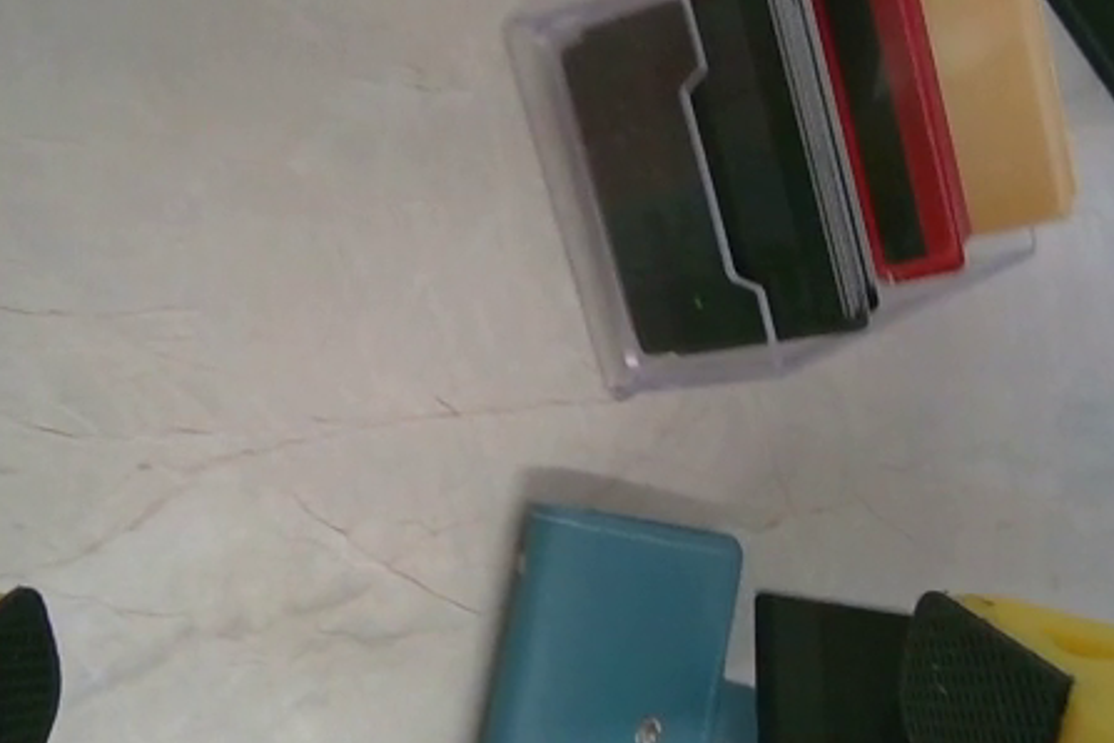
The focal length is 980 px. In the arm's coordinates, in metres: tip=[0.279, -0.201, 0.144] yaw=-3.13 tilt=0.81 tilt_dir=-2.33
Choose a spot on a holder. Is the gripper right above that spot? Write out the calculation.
Holder: at (599, 711)
Where the gripper would land: (98, 504)
Error right in the image: about 0.121 m
Error up in the image: about -0.060 m
Image right, in the arm's axes = (cos(yaw), sin(yaw)) = (cos(-3.13), sin(-3.13)) = (-1.000, -0.012)
Image up, in the arm's axes = (-sin(yaw), cos(yaw)) = (0.012, -1.000)
Move = error right * image right + error up * image up = 0.121 * (-1.000, -0.012) + (-0.060) * (0.012, -1.000) = (-0.122, 0.059) m
New position = tip + move = (0.279, -0.201) + (-0.122, 0.059) = (0.157, -0.142) m
Distance to move = sqrt((-0.122)^2 + 0.059^2) = 0.136 m
Lined up (within 0.02 m)? 0.136 >= 0.02, so no
